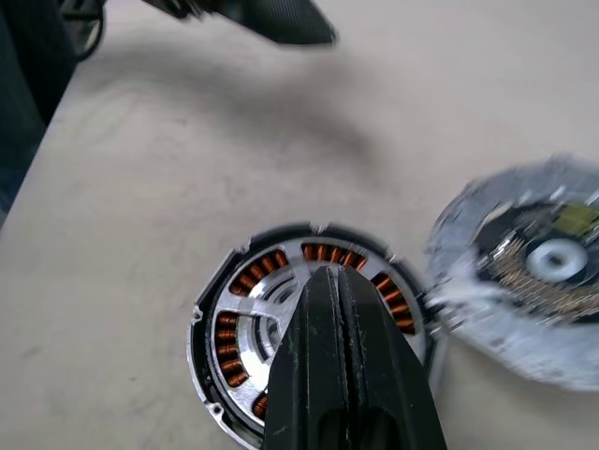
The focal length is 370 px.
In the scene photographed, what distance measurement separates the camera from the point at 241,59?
0.24 m

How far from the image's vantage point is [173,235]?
0.16m

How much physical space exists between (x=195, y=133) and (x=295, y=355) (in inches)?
6.39

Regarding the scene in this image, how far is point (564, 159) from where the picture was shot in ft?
0.43

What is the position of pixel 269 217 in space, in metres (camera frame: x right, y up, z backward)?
(-0.012, 0.004, -0.168)

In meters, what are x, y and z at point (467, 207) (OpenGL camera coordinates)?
(0.062, 0.006, -0.132)

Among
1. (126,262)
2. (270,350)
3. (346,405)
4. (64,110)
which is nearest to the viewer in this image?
(346,405)

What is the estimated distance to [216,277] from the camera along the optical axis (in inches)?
5.04

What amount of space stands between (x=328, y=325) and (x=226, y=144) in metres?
0.14

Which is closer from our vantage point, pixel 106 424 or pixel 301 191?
pixel 106 424

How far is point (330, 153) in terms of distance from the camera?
0.19 meters

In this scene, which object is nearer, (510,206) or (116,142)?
(510,206)

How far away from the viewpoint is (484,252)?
0.12m

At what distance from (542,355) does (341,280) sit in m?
0.06

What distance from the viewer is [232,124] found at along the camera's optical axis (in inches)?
8.00

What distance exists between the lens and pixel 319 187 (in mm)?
177

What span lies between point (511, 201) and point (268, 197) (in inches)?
3.94
